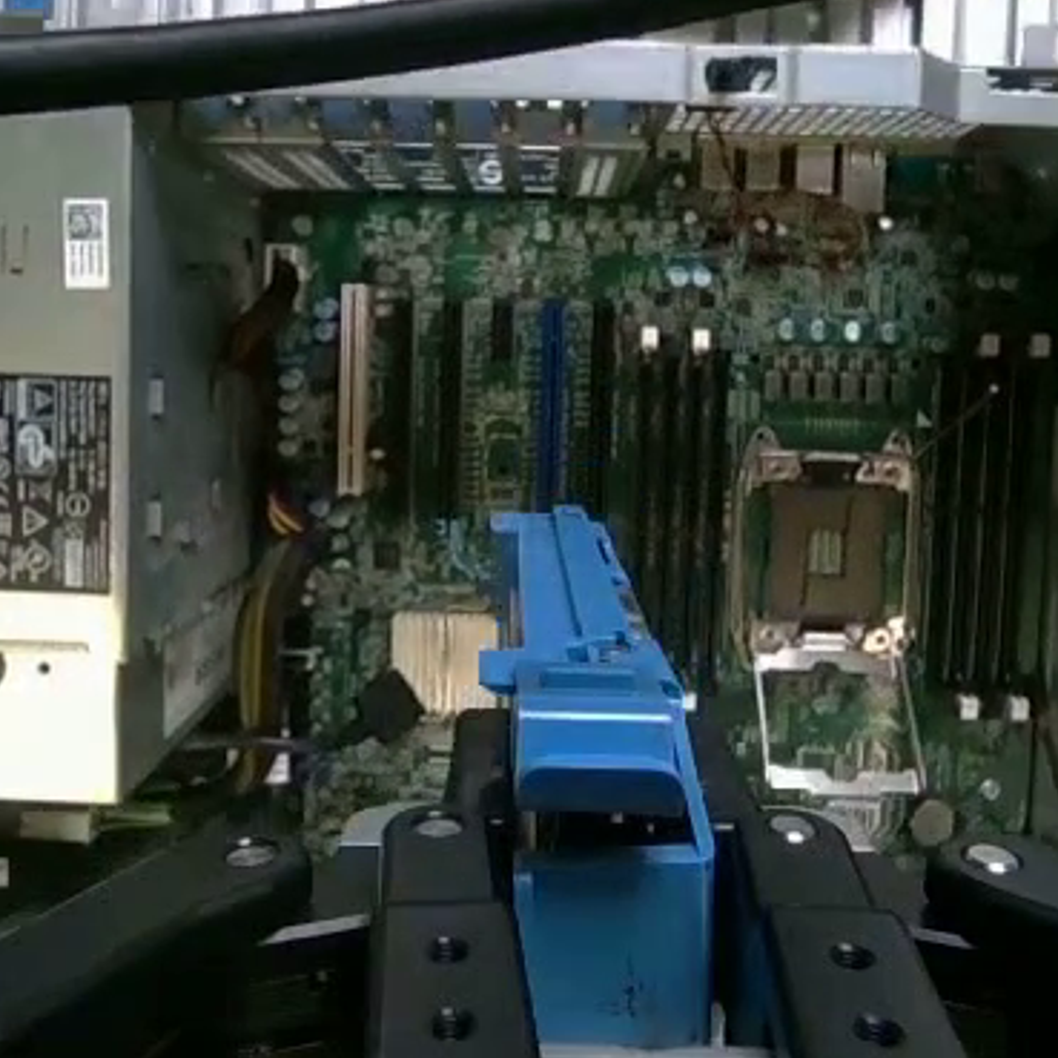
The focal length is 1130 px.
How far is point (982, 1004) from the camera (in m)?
0.102
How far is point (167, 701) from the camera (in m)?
0.379
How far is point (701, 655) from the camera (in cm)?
47.3
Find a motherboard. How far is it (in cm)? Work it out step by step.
Location: (772, 356)
Edge pixels: (276, 478), (1036, 497)
Size in the image = sqrt((1036 - 276)**2 + (497 - 478)**2) = 760 px
True size ~ 31.5 cm
Depth = focal length * true size / size in the image = 1130 * 31.5 / 760 = 46.8 cm
